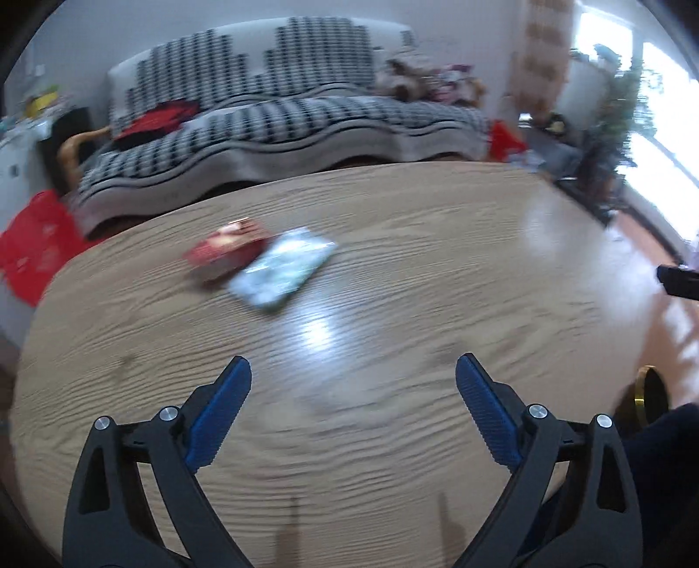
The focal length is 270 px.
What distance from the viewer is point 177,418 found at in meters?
0.06

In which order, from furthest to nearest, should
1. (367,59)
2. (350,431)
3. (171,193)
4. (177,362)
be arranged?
(367,59) → (171,193) → (177,362) → (350,431)

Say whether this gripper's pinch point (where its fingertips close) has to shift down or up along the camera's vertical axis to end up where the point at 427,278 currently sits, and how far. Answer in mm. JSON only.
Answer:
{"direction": "up", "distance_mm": 40}

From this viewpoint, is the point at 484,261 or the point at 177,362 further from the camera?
the point at 484,261

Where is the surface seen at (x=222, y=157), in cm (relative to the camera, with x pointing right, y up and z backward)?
(-37.0, 36.3, -64.9)

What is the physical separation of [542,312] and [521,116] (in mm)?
2567

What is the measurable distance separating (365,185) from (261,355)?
0.33 metres

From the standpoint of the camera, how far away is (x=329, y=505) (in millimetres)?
140

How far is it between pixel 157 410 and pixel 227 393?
0.17m

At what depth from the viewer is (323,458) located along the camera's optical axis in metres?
0.17

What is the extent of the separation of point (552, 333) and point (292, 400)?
0.28 meters

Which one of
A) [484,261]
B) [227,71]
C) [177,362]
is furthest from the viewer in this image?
[227,71]

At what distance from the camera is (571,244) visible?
35.6 centimetres

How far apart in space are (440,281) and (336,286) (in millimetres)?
114

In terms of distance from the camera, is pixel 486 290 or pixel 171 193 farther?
pixel 171 193

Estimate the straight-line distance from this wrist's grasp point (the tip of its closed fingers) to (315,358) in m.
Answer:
0.10

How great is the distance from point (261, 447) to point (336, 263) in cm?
20.5

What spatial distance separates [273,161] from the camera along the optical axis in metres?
0.73

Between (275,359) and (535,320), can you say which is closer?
(275,359)

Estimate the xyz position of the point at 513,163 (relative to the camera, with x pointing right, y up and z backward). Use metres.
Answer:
(1.398, 1.027, -1.833)

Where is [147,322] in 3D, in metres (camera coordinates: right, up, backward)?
(-0.227, -0.043, -0.234)

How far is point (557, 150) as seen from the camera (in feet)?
5.46

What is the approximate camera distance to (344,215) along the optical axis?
0.37 meters

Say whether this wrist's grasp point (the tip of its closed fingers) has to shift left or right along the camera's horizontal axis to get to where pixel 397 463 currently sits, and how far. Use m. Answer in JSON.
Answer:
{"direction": "right", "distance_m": 0.034}

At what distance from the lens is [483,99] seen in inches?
35.65

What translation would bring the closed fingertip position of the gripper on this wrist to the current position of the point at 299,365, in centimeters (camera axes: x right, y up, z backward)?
(-4.3, -3.5, -8.6)

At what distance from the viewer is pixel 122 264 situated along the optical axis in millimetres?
295
